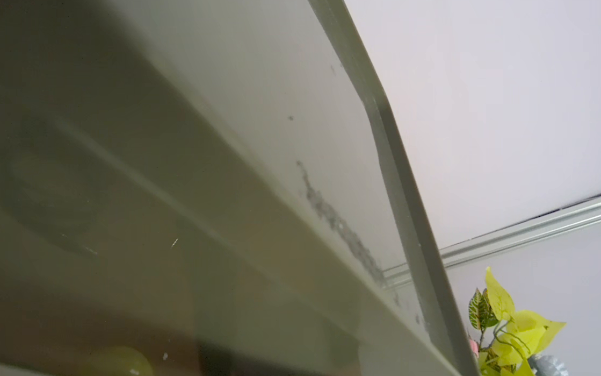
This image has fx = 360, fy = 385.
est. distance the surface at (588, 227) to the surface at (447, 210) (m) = 0.235
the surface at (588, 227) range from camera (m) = 0.584
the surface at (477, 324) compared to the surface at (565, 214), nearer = surface at (477, 324)
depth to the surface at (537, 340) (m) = 0.418
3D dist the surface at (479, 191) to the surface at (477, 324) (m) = 0.177
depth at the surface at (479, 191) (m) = 0.536
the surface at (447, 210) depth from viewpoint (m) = 0.568
